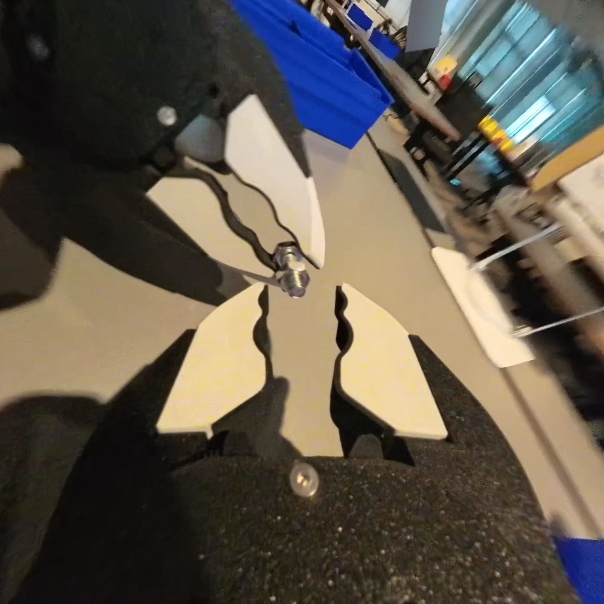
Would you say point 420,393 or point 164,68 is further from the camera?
point 164,68

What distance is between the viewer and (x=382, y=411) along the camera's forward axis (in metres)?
0.07

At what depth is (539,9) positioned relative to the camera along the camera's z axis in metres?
4.59

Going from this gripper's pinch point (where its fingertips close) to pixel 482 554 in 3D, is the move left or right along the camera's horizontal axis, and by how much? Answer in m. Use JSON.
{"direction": "right", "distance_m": 0.029}

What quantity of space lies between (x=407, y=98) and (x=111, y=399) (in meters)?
2.55

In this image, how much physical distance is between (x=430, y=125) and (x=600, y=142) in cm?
239.6

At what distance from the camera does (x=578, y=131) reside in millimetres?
4872

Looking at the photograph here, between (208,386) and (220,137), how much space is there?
127 mm

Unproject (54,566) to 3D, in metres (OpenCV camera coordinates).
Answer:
(-0.040, 0.043, 0.041)

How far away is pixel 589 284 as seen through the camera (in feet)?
5.88

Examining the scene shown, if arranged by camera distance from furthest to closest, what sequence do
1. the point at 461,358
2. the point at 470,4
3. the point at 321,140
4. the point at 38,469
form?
the point at 470,4, the point at 321,140, the point at 461,358, the point at 38,469

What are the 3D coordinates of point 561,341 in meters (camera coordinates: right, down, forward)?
(1.385, 0.213, 1.355)

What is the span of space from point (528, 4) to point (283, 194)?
823.2cm

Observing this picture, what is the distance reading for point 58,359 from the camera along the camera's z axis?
0.452 feet

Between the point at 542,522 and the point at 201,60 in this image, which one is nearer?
the point at 542,522

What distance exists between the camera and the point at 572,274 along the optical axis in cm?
163.8

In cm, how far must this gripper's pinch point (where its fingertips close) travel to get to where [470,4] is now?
829.9

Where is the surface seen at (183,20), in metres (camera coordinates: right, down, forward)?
(-0.042, -0.099, 0.089)

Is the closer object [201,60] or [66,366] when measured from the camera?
[201,60]

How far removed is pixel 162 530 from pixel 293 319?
0.626 feet

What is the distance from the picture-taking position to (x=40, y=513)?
4.31 inches

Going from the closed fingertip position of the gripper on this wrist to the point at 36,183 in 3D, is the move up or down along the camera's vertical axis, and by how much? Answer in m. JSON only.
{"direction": "up", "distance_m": 0.073}

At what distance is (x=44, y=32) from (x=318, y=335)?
0.22 meters

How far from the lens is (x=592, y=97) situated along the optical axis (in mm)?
4629

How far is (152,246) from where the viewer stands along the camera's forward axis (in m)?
0.20

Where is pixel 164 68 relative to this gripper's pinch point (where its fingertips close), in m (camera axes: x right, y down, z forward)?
(-0.051, -0.077, -0.048)

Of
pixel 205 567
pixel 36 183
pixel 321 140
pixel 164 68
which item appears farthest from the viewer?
pixel 321 140
